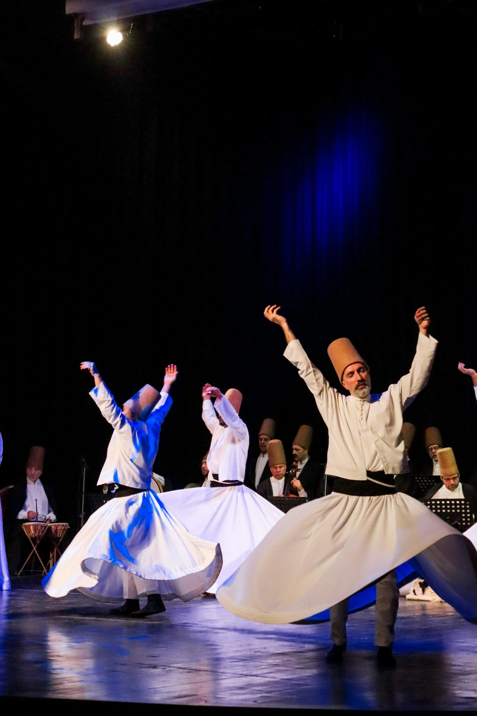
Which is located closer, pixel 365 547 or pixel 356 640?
pixel 365 547

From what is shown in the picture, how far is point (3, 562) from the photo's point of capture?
7.26m

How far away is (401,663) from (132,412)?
2843 mm

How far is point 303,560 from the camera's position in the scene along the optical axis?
396 centimetres

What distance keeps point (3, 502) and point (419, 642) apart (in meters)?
6.30

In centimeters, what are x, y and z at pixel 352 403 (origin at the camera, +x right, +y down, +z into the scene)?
(58, 23, 424)

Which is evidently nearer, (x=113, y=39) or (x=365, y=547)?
(x=365, y=547)

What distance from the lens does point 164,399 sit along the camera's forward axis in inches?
248

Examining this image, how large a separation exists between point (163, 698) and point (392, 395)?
1887 mm

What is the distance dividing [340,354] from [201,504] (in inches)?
124

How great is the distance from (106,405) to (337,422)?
6.73ft

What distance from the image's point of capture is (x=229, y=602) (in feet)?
13.5

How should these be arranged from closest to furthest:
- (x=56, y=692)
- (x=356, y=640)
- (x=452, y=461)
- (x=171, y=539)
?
(x=56, y=692) < (x=356, y=640) < (x=171, y=539) < (x=452, y=461)

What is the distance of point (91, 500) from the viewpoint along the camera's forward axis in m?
8.92

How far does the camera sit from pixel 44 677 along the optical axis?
3363mm

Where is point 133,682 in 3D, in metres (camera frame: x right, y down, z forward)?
(-0.41, 1.28, 3.28)

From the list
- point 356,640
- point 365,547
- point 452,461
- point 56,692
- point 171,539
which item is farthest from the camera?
point 452,461

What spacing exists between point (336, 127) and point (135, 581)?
6.68m

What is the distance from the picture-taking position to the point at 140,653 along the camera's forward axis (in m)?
4.03

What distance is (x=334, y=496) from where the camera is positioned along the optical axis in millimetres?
4121

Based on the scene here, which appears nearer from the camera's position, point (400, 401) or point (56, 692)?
point (56, 692)

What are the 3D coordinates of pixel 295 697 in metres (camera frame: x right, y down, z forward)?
(0.21, 1.25, 3.04)

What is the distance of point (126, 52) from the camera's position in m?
10.2
